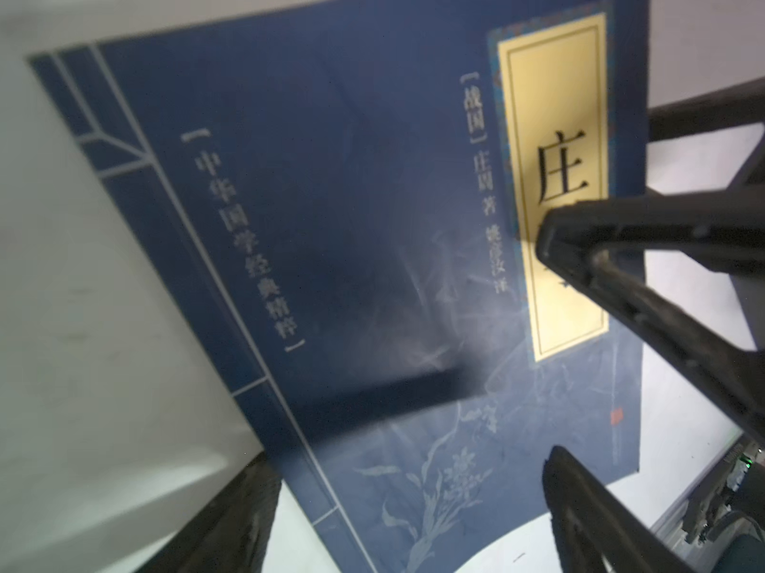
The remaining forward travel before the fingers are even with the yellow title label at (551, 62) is 3cm.
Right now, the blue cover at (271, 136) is 9cm from the gripper tips.
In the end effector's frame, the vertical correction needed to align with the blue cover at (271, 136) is 8cm up.
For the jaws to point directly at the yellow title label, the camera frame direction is up.
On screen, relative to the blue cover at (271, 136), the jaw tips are lower.
